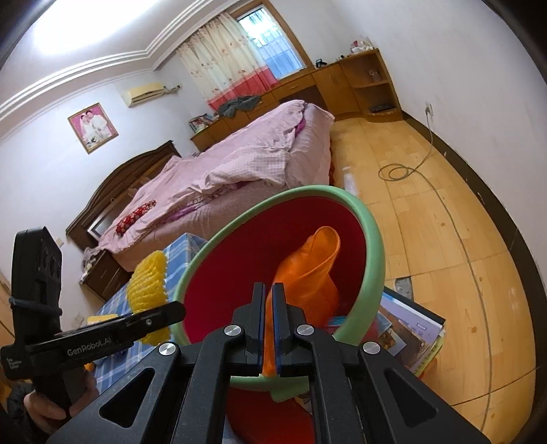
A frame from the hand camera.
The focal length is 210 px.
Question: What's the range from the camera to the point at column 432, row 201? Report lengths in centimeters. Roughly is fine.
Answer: About 82 centimeters.

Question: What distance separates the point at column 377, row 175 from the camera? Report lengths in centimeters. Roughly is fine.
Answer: About 121 centimeters.

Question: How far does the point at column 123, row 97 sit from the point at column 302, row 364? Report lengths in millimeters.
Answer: About 3639 millimeters.

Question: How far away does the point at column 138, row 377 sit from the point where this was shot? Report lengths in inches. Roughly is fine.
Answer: About 2 inches.

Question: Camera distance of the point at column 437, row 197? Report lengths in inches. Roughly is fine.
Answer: About 32 inches.

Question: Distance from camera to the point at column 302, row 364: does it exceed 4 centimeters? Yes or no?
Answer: Yes.

